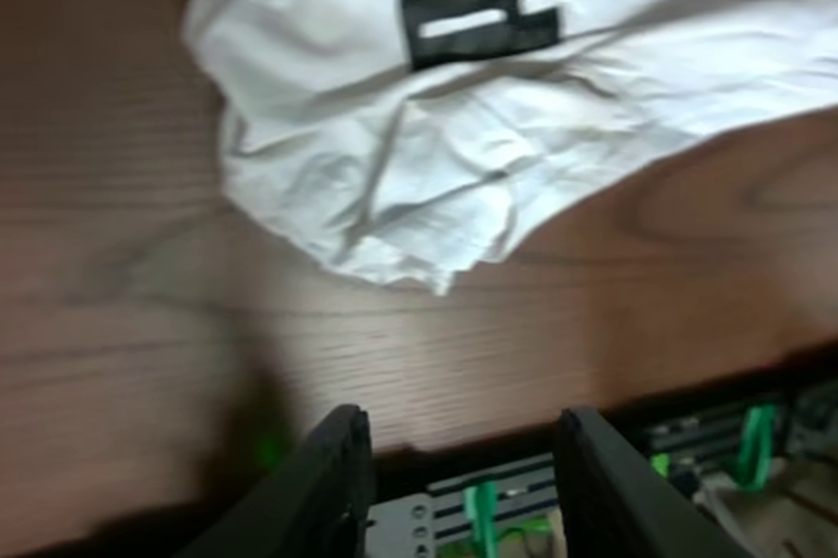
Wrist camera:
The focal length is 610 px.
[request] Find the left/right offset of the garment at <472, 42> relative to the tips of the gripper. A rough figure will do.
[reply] 4 mm to the right
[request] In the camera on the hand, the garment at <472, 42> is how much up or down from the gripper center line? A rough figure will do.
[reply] 16 mm up
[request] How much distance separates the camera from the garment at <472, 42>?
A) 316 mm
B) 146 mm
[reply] A
